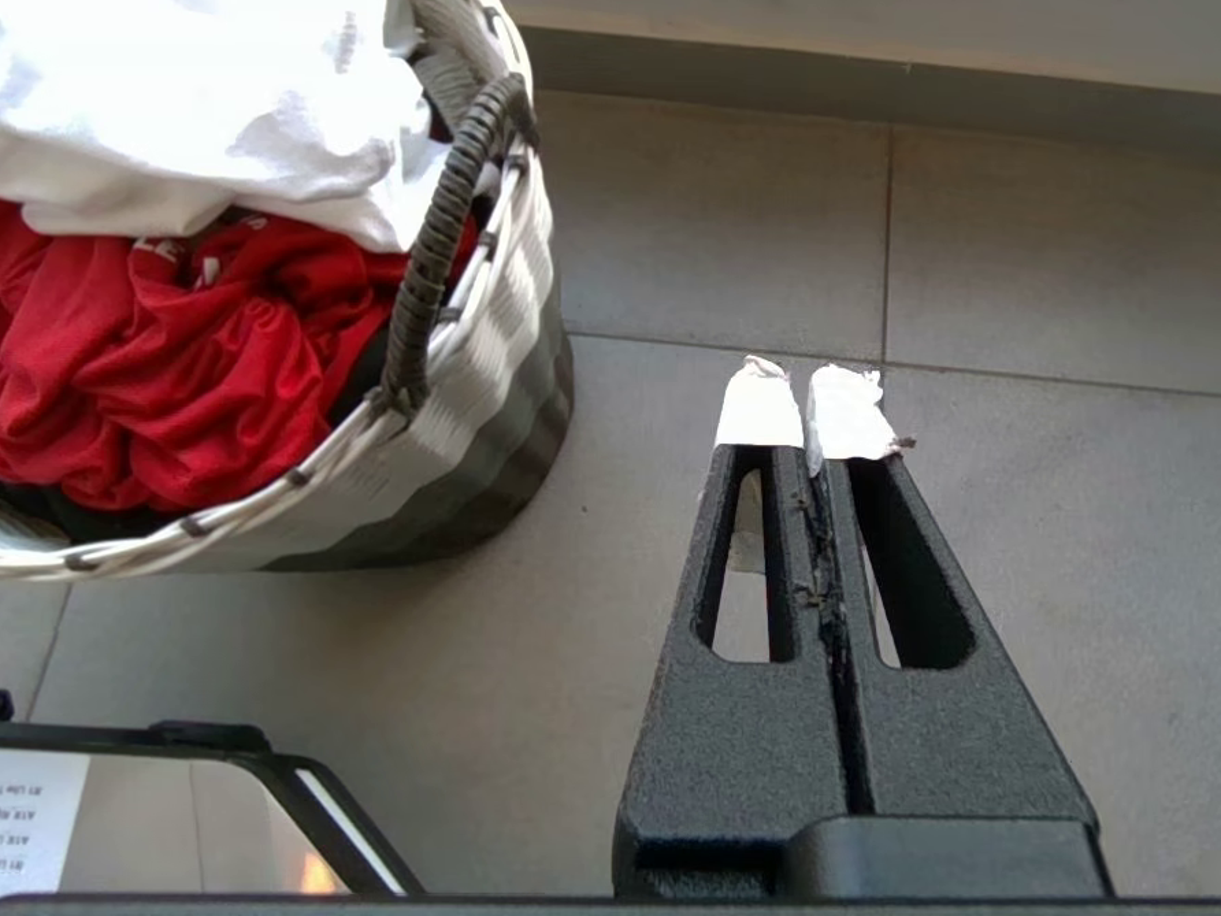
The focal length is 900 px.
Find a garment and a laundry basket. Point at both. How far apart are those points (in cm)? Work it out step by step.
Garment: at (133, 366), depth: about 33.8 cm
Laundry basket: at (425, 473), depth: about 43.0 cm
Difference across the image: about 9.3 cm
Depth difference = 43.0 - 33.8 = 9.2 cm
Straight-line distance = sqrt(difference across the image^2 + depth difference^2) = sqrt(9.3^2 + 9.2^2) = 13.1 cm
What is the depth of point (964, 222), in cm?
77.0
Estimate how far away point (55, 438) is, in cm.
34.6
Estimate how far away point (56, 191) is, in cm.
34.0
